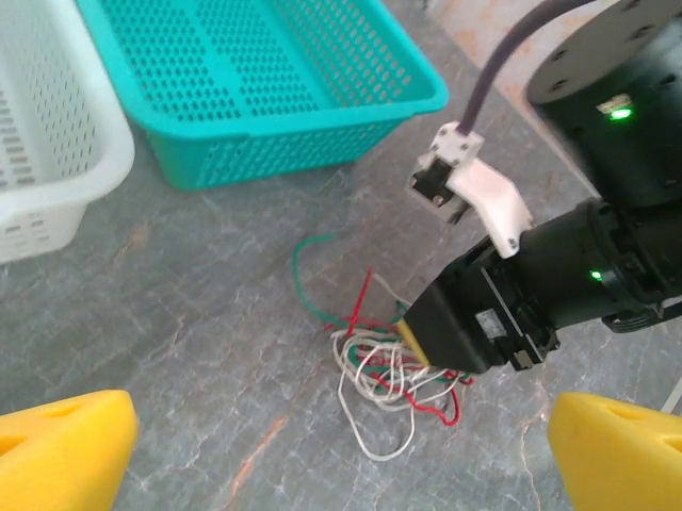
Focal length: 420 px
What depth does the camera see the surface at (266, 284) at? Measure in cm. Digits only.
32

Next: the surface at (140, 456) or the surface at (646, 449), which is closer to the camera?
surface at (646, 449)

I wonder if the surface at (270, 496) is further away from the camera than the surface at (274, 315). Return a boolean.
False

